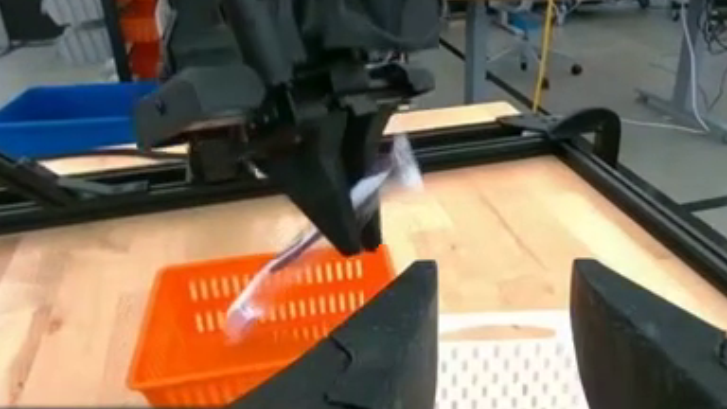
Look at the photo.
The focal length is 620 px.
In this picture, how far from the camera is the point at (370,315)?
82 mm.
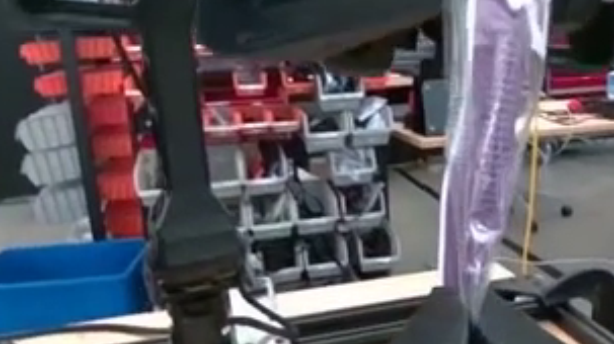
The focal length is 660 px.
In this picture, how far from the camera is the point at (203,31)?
167 mm.
